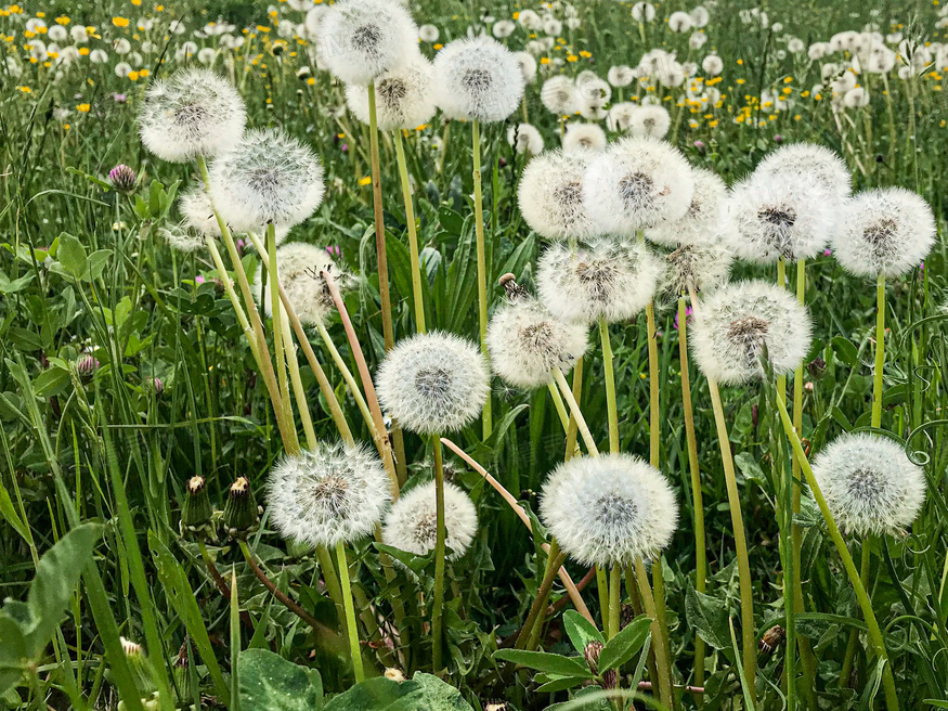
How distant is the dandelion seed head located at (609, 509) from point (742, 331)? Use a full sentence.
distance from point (742, 331) to the dandelion seed head located at (609, 509) is roughly 7 cm
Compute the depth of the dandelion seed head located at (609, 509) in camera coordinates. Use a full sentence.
The camera depth at the dandelion seed head located at (609, 509) is 42 cm.
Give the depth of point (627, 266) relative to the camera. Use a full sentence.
The camera sees point (627, 266) at a depth of 46 cm.
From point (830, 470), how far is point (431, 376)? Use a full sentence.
Measured point to point, point (830, 470) and point (431, 376) are 15 cm apart.
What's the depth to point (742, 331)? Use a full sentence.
Point (742, 331) has a depth from the camera of 44 cm.
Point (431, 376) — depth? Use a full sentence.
The estimated depth of point (431, 376) from the camera is 48 cm.
